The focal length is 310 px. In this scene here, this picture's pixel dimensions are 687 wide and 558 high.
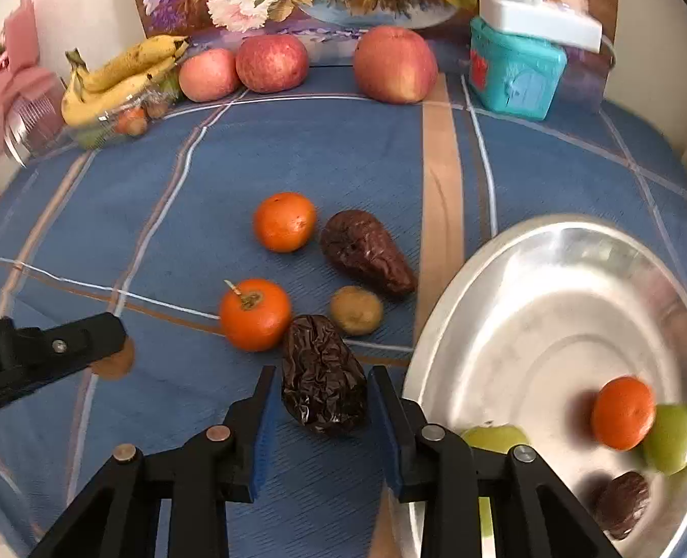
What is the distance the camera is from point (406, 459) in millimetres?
70

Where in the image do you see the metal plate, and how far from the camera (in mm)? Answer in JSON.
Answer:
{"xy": [551, 302], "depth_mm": 150}

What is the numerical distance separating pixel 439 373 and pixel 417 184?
0.398 feet

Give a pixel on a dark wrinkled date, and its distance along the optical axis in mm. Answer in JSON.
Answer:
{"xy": [324, 389], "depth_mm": 118}

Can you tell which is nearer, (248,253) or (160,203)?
(248,253)

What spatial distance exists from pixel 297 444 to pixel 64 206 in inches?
14.31

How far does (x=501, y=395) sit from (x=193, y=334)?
0.170 meters

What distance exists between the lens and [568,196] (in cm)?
17.8

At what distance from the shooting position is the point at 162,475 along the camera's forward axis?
58mm

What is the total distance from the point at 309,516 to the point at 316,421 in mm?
54

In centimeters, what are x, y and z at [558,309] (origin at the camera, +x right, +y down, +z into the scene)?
(12.4, 1.6, 14.8)

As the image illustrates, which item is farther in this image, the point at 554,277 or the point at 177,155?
the point at 177,155

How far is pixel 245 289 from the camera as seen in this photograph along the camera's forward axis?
141mm

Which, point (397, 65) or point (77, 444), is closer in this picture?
point (77, 444)

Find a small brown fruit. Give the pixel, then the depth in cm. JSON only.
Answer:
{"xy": [356, 310], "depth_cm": 14.3}

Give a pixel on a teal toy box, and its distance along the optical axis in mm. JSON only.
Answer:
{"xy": [516, 73], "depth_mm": 194}

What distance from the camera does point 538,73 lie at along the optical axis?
7.41 inches

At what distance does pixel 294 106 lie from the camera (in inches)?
9.98

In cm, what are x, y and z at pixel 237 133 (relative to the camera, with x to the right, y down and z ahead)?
(-9.1, -13.0, 24.2)

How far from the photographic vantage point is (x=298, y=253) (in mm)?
180

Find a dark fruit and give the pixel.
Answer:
(623, 503)

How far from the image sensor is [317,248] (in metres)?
0.180
